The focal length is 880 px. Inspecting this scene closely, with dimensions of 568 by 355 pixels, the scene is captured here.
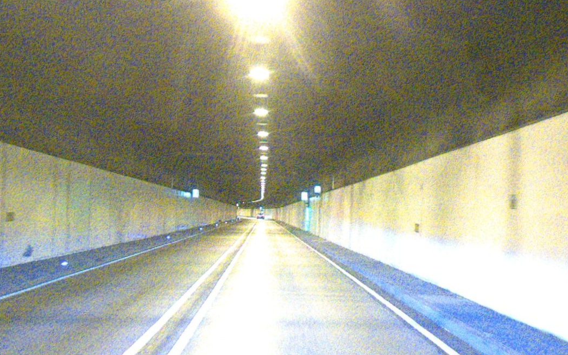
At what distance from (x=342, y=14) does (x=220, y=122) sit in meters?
19.6

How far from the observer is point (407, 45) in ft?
60.9

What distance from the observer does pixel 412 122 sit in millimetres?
22577

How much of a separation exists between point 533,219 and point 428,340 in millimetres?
2400

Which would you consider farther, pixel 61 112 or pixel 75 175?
pixel 75 175

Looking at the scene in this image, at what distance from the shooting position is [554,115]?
36.5ft

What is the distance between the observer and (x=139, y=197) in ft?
134

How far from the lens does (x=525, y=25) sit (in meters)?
12.6

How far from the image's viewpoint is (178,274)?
21332 millimetres

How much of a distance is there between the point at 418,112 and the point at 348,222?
16.7 metres

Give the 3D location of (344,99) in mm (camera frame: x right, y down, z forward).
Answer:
(1888, -2320, 27318)

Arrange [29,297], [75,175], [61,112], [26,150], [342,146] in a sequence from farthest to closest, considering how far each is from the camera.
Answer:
[342,146] > [75,175] > [61,112] > [26,150] > [29,297]

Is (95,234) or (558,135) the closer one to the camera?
(558,135)

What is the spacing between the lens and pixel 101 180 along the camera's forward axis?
104ft

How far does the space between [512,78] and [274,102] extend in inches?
618

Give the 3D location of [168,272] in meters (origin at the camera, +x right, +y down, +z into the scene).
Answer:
(-2.92, 2.30, 22.23)

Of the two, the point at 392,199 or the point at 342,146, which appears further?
the point at 342,146

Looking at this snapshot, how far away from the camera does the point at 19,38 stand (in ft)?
61.0

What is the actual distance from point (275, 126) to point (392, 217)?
32.1ft

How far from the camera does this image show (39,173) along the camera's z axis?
22.8 m

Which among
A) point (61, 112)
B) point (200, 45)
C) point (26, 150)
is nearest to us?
point (200, 45)

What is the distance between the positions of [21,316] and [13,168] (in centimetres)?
820

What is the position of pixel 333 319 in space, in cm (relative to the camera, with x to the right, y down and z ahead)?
(72, 198, 1269)
